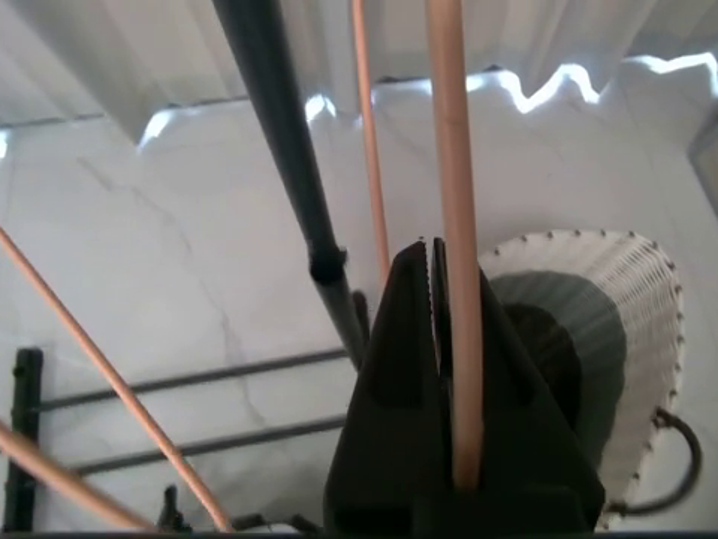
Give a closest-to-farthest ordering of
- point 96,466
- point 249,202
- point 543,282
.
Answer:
point 543,282 → point 96,466 → point 249,202

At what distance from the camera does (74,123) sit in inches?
50.19

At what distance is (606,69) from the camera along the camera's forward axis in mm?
1179

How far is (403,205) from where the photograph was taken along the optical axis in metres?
1.171

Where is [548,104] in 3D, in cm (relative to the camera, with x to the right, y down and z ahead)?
(50.1, -43.7, 124.3)

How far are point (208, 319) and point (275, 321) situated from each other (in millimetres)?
151

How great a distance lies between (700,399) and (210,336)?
1075 millimetres

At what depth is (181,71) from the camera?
1163 millimetres

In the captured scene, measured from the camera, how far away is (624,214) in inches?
45.17

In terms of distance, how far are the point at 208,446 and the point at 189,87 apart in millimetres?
847

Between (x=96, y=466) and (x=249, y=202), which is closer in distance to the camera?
(x=96, y=466)

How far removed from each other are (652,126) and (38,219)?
1.562m

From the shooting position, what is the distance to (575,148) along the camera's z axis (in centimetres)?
120.4

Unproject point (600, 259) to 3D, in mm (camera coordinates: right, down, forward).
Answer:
(367, -15, 708)

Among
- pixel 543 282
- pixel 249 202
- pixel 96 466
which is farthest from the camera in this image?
pixel 249 202

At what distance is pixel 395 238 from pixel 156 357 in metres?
0.593

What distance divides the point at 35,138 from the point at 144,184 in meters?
0.322

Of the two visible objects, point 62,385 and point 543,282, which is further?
point 62,385

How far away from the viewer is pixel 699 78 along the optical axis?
4.101 feet

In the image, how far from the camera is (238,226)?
1.173 meters

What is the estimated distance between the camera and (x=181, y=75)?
117.9 centimetres

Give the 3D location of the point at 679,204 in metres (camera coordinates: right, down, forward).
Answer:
(0.803, -0.163, 1.150)
